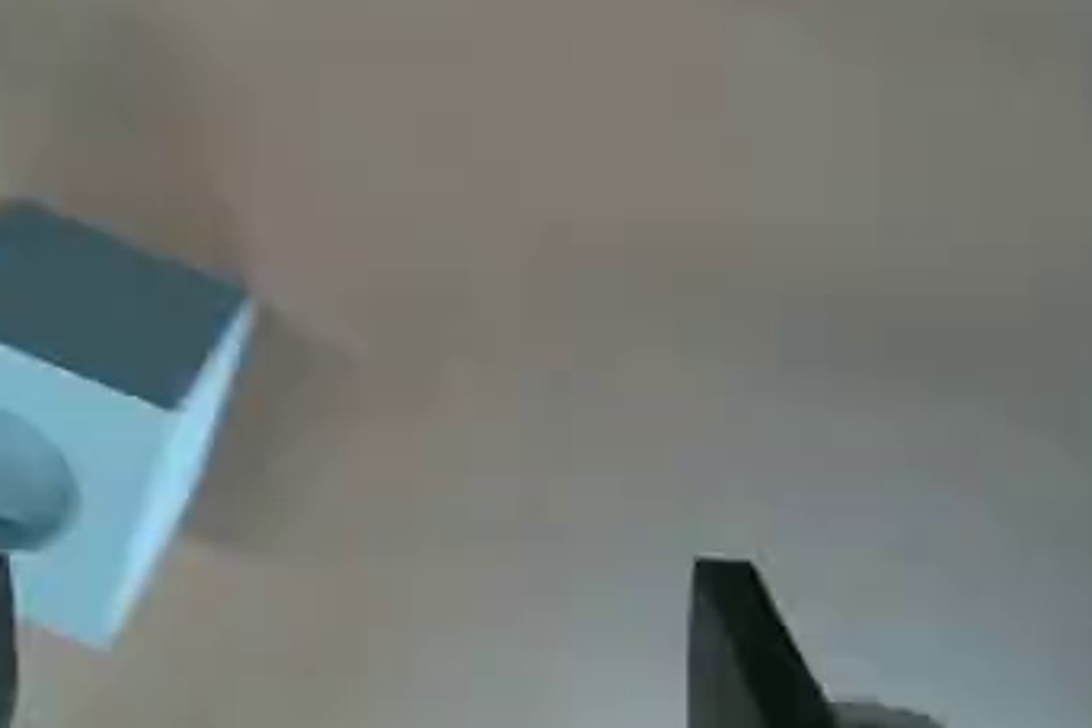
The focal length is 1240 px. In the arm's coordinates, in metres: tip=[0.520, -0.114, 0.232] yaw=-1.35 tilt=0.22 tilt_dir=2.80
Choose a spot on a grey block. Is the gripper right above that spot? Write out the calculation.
Grey block: pixel (36, 423)
Where the gripper would land: (503, 108)
Error right in the image ≈ -0.127 m
Error up in the image ≈ -0.077 m
Image right, in the arm's axes = (cos(yaw), sin(yaw)) = (cos(-1.35), sin(-1.35)) = (0.219, -0.976)
Image up, in the arm's axes = (-sin(yaw), cos(yaw)) = (0.976, 0.219)
Move = error right × image right + error up × image up = -0.127 × (0.219, -0.976) + (-0.077) × (0.976, 0.219) = (-0.103, 0.107) m
Target = tip + move = (0.520, -0.114) + (-0.103, 0.107) = (0.417, -0.007) m
Length of the move = √((-0.103)² + 0.107²) = 0.149 m
Lined up (within 0.02 m)? 0.149 ≥ 0.02, so no
